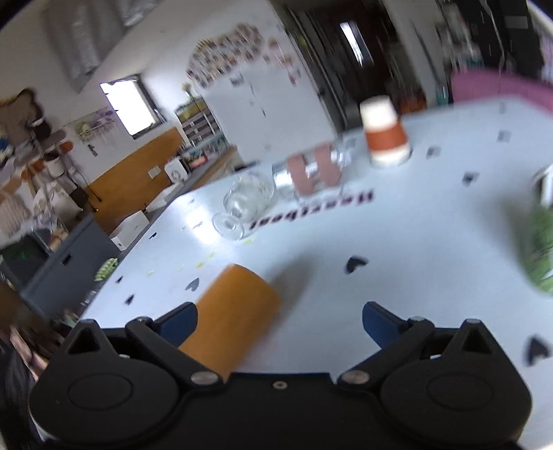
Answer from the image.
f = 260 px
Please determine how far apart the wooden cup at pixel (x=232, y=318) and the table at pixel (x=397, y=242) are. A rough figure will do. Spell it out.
Nineteen centimetres.
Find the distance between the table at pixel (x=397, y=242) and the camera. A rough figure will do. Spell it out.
Twenty-six centimetres.
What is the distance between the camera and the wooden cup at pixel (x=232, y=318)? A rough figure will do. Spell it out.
Twenty centimetres.
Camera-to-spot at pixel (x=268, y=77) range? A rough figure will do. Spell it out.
Two hundred fifteen centimetres.
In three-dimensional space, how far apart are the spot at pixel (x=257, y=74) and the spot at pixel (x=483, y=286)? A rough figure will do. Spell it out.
Two hundred sixty-two centimetres.
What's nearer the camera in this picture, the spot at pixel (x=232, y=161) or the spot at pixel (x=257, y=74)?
The spot at pixel (x=257, y=74).
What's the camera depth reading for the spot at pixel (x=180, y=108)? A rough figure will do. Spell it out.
Two hundred thirty-eight centimetres.
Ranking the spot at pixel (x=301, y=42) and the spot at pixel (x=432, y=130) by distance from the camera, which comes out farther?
The spot at pixel (x=301, y=42).
